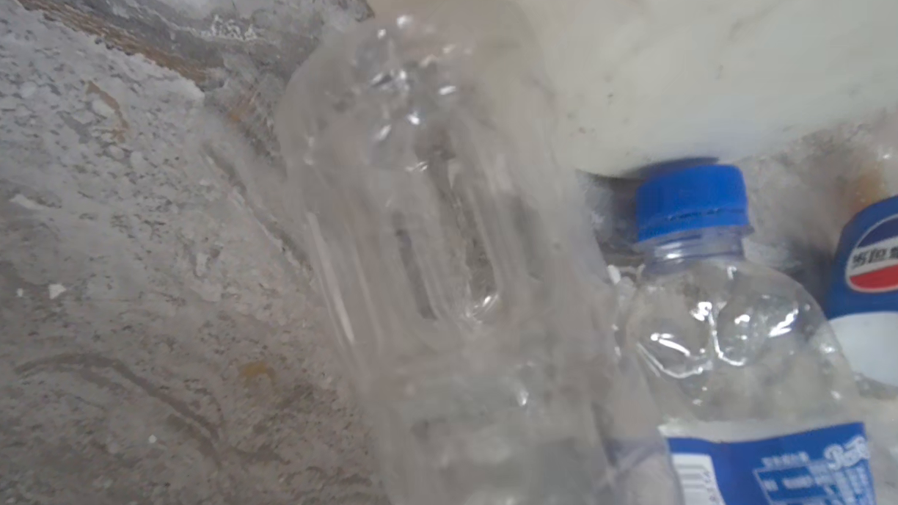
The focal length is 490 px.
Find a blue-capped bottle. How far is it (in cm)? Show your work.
Pixel: (727, 332)
Endpoints: (683, 492), (866, 431)
Size in the image = sqrt((866 - 683)^2 + (492 - 431)^2) = 193 px
True size: about 5.1 cm
Depth = focal length * true size / size in the image = 490 * 5.1 / 193 = 12.9 cm
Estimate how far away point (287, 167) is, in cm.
13.8
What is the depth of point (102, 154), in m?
0.128
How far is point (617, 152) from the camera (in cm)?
14.4
